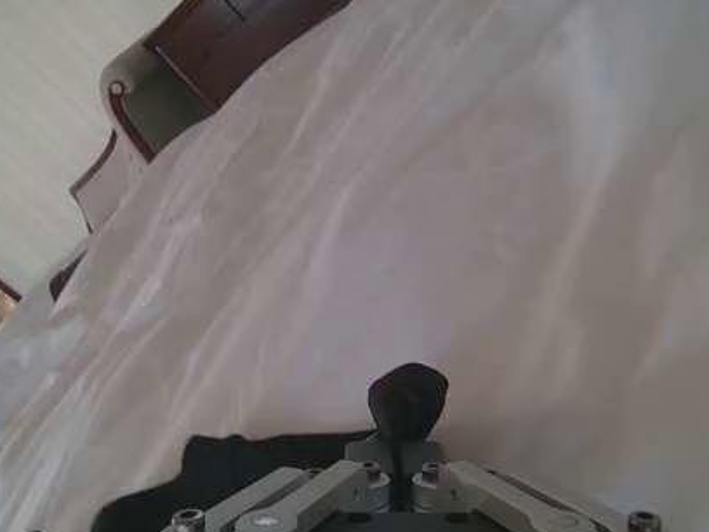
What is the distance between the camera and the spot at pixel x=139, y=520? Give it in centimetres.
30.7 cm.
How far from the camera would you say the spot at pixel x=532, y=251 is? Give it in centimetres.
28.6 cm.
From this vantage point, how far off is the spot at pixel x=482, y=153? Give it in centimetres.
36.8 cm.
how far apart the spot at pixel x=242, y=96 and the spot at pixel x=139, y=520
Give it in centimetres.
96.1 cm.
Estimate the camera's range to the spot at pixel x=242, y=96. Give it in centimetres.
117.4 cm.
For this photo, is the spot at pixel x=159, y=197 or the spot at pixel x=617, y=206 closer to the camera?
The spot at pixel x=617, y=206.
